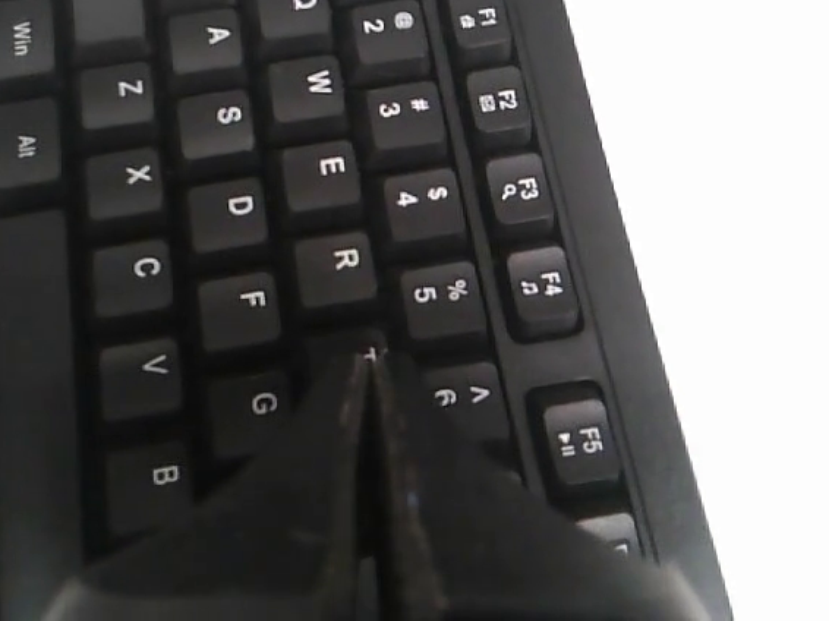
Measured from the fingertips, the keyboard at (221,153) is 0.063 meters away.
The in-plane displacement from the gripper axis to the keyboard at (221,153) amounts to 0.028 meters to the left and 0.040 meters up.
